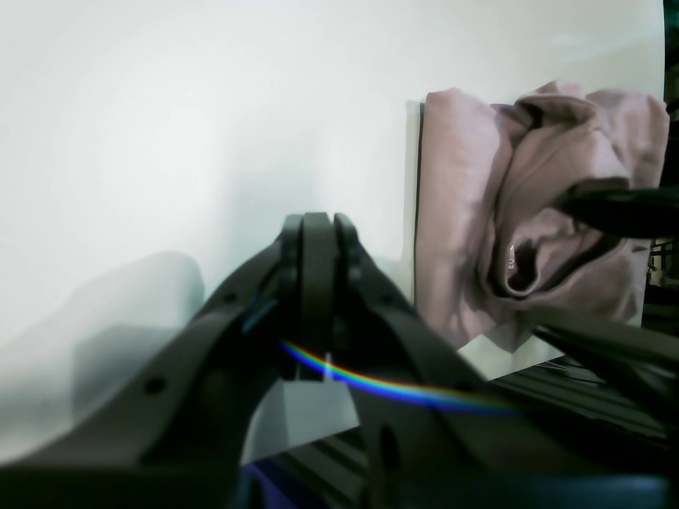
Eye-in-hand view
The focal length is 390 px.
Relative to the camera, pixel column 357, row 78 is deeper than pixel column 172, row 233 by 55 millimetres.
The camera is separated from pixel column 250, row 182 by 171 millimetres.
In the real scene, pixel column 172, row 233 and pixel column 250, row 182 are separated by 41 millimetres, point to point.
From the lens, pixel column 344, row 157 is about 203 millimetres away.
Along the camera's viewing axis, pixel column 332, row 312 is 96 millimetres out.
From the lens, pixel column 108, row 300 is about 138 millimetres away.
